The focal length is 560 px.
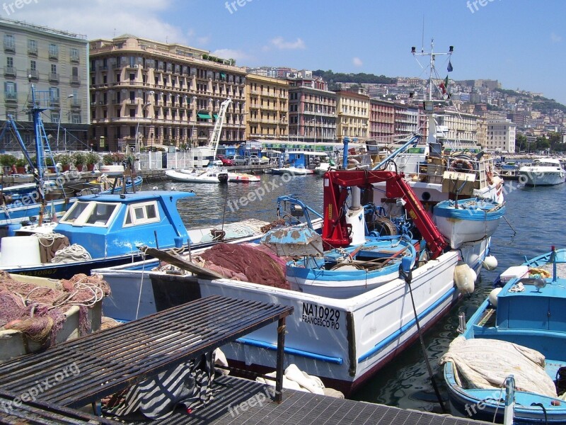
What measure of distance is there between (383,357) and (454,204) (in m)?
6.34

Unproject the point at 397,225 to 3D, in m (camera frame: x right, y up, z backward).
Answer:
(3.11, -0.36, -15.17)

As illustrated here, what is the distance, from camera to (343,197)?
1389 cm

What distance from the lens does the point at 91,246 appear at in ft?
46.1

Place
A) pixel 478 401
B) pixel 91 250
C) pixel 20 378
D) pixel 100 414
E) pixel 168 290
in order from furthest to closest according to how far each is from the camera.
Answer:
pixel 91 250
pixel 168 290
pixel 478 401
pixel 100 414
pixel 20 378

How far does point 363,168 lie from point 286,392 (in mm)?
9018

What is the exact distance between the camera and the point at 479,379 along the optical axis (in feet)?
27.4

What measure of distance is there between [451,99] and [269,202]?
76.2 ft

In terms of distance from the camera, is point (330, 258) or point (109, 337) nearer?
point (109, 337)

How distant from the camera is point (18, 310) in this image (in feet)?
21.6

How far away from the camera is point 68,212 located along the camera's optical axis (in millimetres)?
14836

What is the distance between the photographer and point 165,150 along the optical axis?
246ft

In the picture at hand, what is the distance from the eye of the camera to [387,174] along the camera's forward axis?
1321 centimetres

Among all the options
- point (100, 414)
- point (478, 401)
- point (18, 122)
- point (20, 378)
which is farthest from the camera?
point (18, 122)

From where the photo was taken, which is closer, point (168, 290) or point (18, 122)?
point (168, 290)

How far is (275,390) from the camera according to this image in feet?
21.6

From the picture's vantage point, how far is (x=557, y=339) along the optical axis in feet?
32.7

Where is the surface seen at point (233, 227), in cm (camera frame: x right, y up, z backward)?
(-158, -46, -1762)

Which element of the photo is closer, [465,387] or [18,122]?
[465,387]

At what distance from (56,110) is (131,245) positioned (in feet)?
183

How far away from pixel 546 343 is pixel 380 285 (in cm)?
310

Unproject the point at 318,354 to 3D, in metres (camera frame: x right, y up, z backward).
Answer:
(0.57, -2.33, -9.14)

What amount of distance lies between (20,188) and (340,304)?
2720cm
